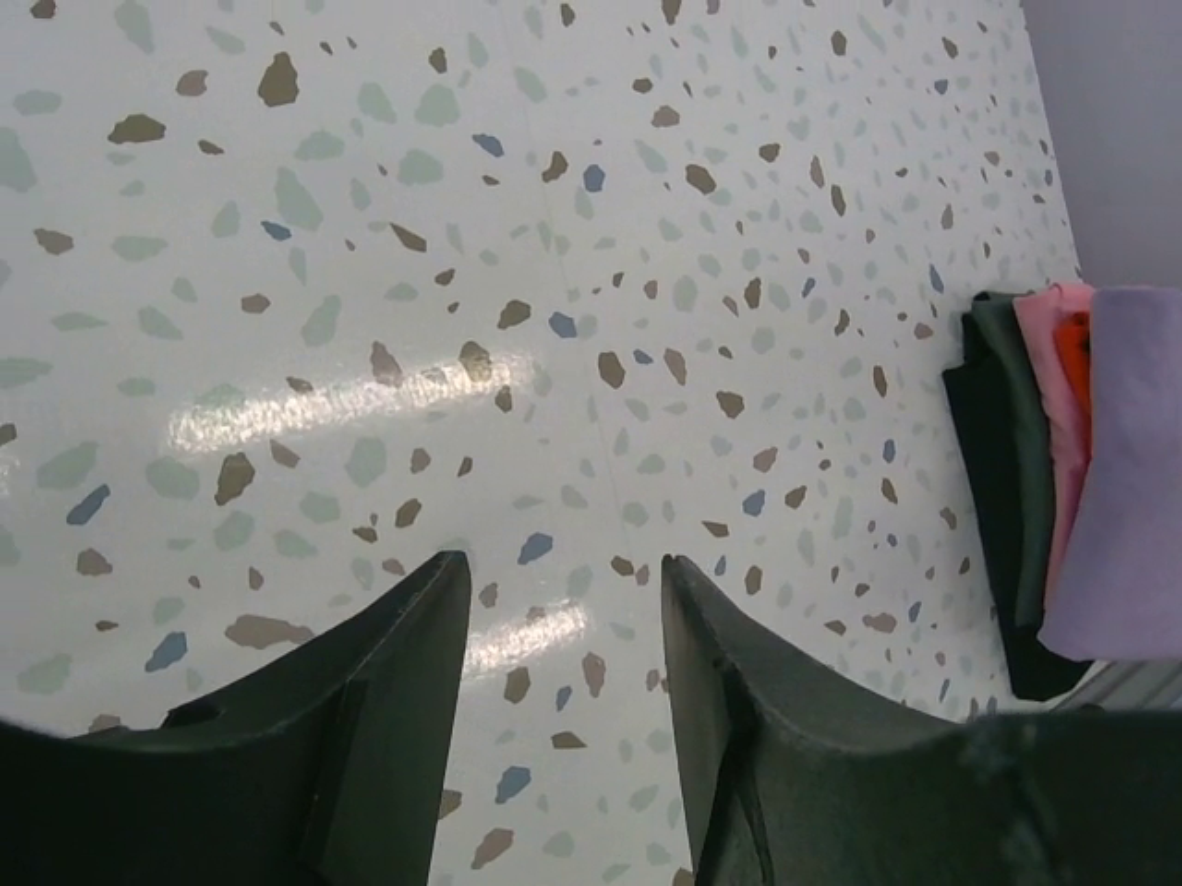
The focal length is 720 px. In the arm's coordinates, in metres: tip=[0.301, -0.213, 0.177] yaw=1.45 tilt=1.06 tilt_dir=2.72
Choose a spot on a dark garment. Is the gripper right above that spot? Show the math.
Dark garment: pixel (990, 462)
Going straight down, the gripper lands at: (380, 558)
Gap right in the picture: about 0.397 m
Gap up in the picture: about 0.063 m
Picture right, in the arm's axes = (cos(yaw), sin(yaw)) = (cos(1.45), sin(1.45)) = (0.121, 0.993)
Picture up, in the arm's axes = (-sin(yaw), cos(yaw)) = (-0.993, 0.121)
Move = gap right * picture right + gap up * picture up = 0.397 * (0.121, 0.993) + 0.063 * (-0.993, 0.121) = (-0.015, 0.402) m
Goal = tip + move = (0.301, -0.213) + (-0.015, 0.402) = (0.286, 0.189) m
Length of the move = sqrt((-0.015)^2 + 0.402^2) = 0.402 m
Lined up (within 0.02 m)? 0.402 >= 0.02, so no
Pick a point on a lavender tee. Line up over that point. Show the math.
Lavender tee: pixel (1131, 499)
Going straight down, the gripper lands at: (380, 558)
Gap right in the picture: about 0.408 m
Gap up in the picture: about 0.033 m
Picture right, in the arm's axes = (cos(yaw), sin(yaw)) = (cos(1.45), sin(1.45)) = (0.121, 0.993)
Picture up, in the arm's axes = (-sin(yaw), cos(yaw)) = (-0.993, 0.121)
Move = gap right * picture right + gap up * picture up = 0.408 * (0.121, 0.993) + 0.033 * (-0.993, 0.121) = (0.017, 0.409) m
Goal = tip + move = (0.301, -0.213) + (0.017, 0.409) = (0.318, 0.196) m
Length of the move = sqrt(0.017^2 + 0.409^2) = 0.409 m
Lined up to begin with (within 0.02 m)? 0.409 >= 0.02, so no
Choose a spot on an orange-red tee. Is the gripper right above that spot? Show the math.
Orange-red tee: pixel (1081, 390)
Going straight down, the gripper lands at: (380, 558)
Gap right in the picture: about 0.409 m
Gap up in the picture: about 0.104 m
Picture right, in the arm's axes = (cos(yaw), sin(yaw)) = (cos(1.45), sin(1.45)) = (0.121, 0.993)
Picture up, in the arm's axes = (-sin(yaw), cos(yaw)) = (-0.993, 0.121)
Move = gap right * picture right + gap up * picture up = 0.409 * (0.121, 0.993) + 0.104 * (-0.993, 0.121) = (-0.054, 0.419) m
Goal = tip + move = (0.301, -0.213) + (-0.054, 0.419) = (0.247, 0.206) m
Length of the move = sqrt((-0.054)^2 + 0.419^2) = 0.422 m
Lined up (within 0.02 m)? 0.422 >= 0.02, so no
